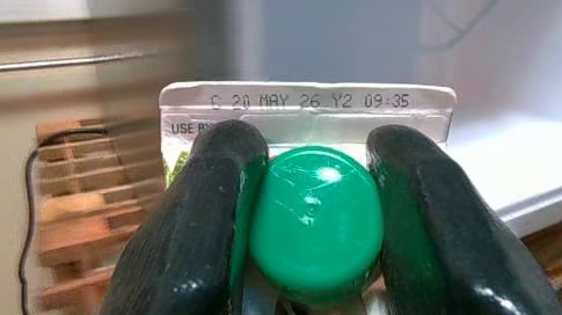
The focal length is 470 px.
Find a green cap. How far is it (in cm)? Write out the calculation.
Location: (316, 231)
Edge pixels: (300, 301), (337, 150)
Size in the image = √((337 − 300)² + (301 − 150)²) = 155 px
Physical size ≈ 2.9 cm
Distance = focal length × physical size / size in the image = 470 × 2.9 / 155 = 8.8 cm
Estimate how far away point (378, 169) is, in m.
0.089
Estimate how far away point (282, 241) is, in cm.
8.2
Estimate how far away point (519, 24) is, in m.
0.486
